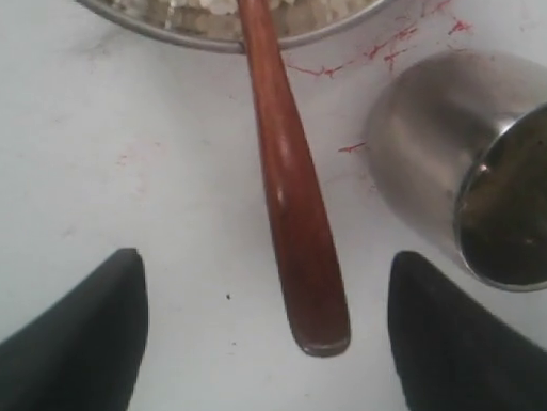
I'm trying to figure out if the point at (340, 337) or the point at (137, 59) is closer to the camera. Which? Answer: I'd say the point at (340, 337).
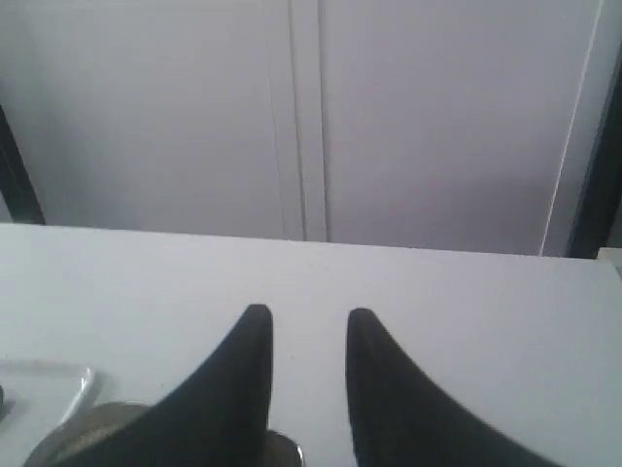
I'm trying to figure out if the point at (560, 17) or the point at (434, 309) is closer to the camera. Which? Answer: I'd say the point at (434, 309).
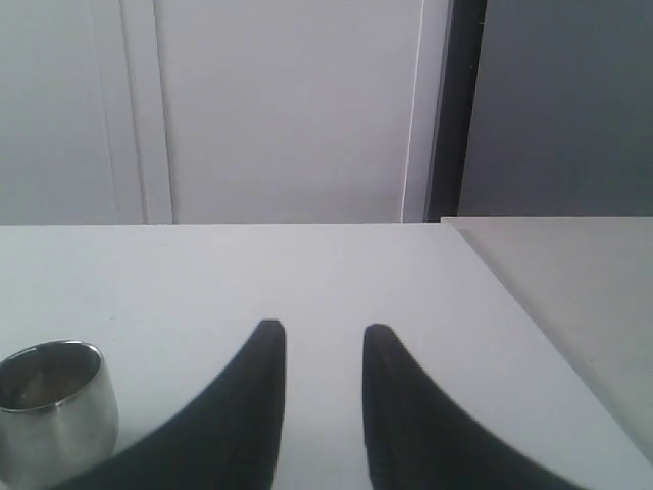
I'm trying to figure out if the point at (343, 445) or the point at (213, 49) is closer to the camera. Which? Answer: I'd say the point at (343, 445).
